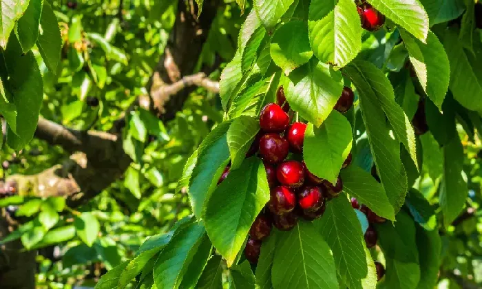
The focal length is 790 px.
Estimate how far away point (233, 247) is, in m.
0.568
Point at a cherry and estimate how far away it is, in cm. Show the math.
Position in the image: (296, 136)
Edge pixels: (295, 152), (297, 122)
Apparent size = √((297 - 295)² + (152 - 122)²) = 30 px
Actual size ≈ 2.3 cm
Depth = focal length · actual size / apparent size = 790 · 2.3 / 30 = 60.6 cm
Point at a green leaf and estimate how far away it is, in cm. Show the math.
Position in the image: (380, 129)
Edge pixels: (365, 62), (402, 204)
Apparent size = √((402 - 365)² + (204 - 62)²) = 147 px
Actual size ≈ 11.9 cm
Depth = focal length · actual size / apparent size = 790 · 11.9 / 147 = 64.0 cm
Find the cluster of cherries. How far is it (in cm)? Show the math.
Position in the image: (288, 173)
Edge pixels: (255, 262), (281, 86)
Apparent size = √((281 - 255)² + (262 - 86)²) = 178 px
Actual size ≈ 13.7 cm
Depth = focal length · actual size / apparent size = 790 · 13.7 / 178 = 60.8 cm
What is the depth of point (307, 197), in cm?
60.7
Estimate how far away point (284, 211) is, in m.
0.603
